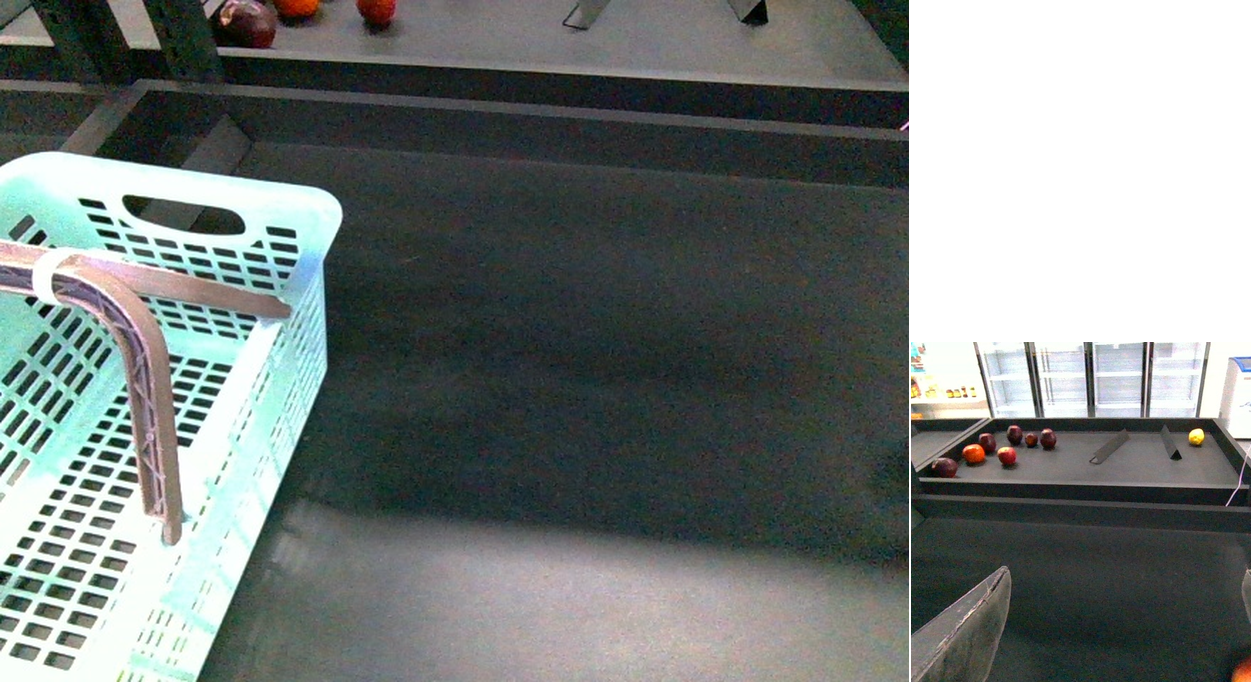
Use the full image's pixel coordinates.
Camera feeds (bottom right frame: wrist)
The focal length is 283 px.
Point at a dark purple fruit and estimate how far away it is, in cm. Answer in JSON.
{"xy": [945, 467], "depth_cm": 102.0}
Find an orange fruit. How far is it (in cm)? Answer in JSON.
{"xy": [973, 453], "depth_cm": 114.4}
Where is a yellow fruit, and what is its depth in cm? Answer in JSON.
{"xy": [1196, 436], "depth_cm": 127.7}
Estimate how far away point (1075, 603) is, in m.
0.571
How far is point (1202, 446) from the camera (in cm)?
128.0
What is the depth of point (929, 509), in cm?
84.1
